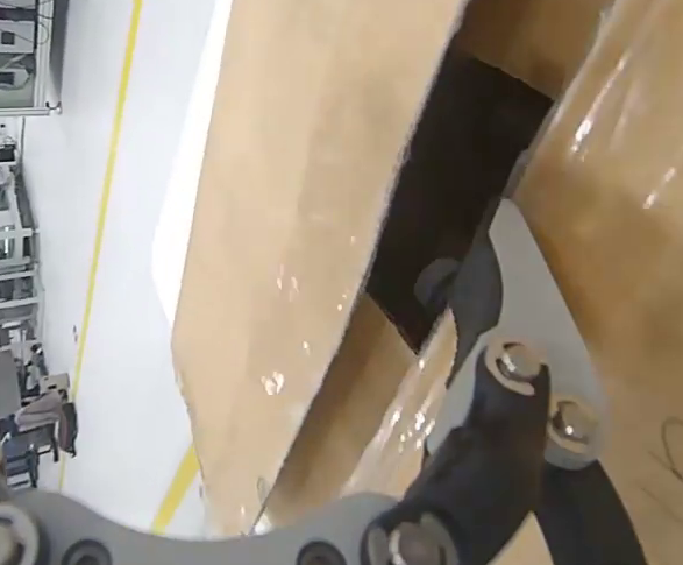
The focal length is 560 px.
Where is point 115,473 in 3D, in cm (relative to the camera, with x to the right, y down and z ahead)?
(-137.6, 119.4, 345.7)

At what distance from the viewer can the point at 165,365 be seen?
2484 mm

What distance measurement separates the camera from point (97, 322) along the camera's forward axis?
3.309 m

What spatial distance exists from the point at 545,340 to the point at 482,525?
35 mm

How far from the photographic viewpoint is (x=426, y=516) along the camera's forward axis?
0.075m

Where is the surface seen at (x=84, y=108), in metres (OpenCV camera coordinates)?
(-1.438, -0.963, 2.869)

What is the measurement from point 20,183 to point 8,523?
5606 mm

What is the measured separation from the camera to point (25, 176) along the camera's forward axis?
181.96 inches

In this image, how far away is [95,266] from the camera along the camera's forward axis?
313.8 centimetres

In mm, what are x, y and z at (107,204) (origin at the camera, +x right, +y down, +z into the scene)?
(-1224, -391, 2791)

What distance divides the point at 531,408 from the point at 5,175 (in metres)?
5.716

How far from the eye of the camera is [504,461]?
3.32 inches

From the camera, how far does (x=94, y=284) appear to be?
3233mm

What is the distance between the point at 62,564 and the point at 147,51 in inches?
93.60

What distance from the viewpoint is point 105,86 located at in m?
2.538

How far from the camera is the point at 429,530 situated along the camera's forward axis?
7.3 centimetres

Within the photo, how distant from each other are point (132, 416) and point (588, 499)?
3.230 metres
